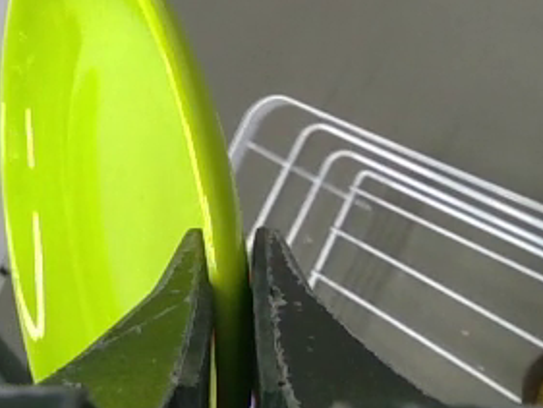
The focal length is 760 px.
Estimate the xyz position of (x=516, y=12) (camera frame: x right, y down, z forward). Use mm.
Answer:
(154, -120, 469)

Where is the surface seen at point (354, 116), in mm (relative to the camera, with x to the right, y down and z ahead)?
(58, -61, 528)

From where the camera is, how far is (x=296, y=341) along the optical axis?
0.299ft

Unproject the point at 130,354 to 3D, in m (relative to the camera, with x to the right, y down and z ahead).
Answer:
(-0.016, 0.017, 0.087)

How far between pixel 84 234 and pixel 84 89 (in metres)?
0.043

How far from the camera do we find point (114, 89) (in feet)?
0.639

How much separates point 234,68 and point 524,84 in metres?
0.248

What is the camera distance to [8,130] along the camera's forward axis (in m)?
0.227

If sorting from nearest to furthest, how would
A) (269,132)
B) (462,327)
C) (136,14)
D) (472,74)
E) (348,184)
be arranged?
1. (136,14)
2. (462,327)
3. (472,74)
4. (348,184)
5. (269,132)

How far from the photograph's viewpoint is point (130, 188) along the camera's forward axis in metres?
0.198

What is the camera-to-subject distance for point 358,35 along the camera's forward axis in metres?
0.544

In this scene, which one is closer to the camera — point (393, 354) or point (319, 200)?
point (393, 354)

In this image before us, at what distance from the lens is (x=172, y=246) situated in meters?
0.181

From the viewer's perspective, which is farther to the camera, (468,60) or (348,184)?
(348,184)

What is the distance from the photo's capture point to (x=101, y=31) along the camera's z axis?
189 mm

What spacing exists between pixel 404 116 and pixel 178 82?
1.303 ft

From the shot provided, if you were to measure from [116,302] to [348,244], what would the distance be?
12.04 inches

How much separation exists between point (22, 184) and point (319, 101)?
346mm

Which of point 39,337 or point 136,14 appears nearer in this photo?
point 136,14

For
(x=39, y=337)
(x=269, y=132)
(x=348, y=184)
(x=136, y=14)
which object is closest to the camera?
(x=136, y=14)

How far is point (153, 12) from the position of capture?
0.125m

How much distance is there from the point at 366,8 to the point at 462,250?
0.651 feet

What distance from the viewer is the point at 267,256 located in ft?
0.407
